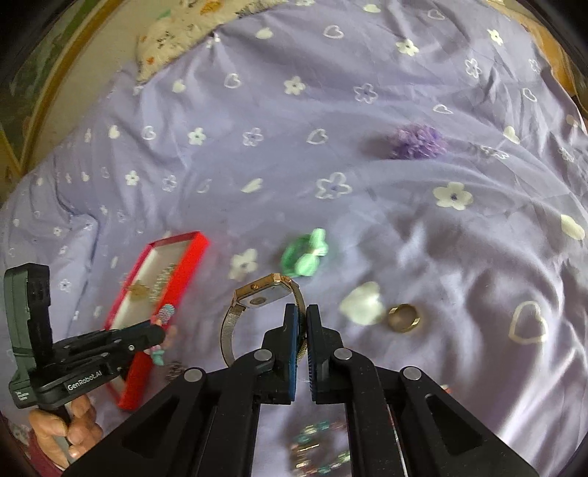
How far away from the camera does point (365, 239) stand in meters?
0.209

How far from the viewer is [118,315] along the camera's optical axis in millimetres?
336

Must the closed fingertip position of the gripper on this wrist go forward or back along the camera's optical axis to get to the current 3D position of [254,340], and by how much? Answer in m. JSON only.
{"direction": "forward", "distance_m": 0.062}

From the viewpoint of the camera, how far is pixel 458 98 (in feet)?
0.887

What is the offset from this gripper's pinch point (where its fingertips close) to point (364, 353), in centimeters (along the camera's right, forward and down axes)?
(4.6, 1.8, 3.7)

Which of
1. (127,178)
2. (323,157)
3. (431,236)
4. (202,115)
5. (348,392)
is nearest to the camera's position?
(348,392)

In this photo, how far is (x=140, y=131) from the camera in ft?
1.321

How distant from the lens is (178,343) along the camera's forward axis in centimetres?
23.0

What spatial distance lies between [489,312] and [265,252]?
8.88 inches

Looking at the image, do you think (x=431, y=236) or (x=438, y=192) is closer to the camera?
(x=431, y=236)

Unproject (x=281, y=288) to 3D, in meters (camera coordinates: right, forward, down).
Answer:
(-0.010, 0.131, 0.021)

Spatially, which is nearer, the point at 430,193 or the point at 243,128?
the point at 430,193

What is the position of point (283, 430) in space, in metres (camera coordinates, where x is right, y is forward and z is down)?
(-0.011, 0.127, 0.130)

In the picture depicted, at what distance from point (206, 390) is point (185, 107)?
0.564 metres

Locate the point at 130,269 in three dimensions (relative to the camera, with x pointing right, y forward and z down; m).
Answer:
(-0.395, 0.423, 0.041)

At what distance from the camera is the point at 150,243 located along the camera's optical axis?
1.367ft

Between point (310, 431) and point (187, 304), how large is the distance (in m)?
0.218

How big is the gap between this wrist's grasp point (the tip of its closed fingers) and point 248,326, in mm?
95

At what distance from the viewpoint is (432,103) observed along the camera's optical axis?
29.8 cm

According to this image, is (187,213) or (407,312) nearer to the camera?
(407,312)

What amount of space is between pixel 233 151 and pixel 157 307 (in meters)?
0.344

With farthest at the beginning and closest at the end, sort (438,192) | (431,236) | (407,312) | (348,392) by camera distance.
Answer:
1. (438,192)
2. (431,236)
3. (407,312)
4. (348,392)

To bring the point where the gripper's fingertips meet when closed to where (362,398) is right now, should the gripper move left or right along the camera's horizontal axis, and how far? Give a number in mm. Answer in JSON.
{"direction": "right", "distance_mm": 18}

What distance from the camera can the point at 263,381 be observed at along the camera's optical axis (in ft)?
0.232

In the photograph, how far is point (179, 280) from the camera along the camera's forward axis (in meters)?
0.280

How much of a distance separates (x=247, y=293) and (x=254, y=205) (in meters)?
0.210

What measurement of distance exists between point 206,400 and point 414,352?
131 millimetres
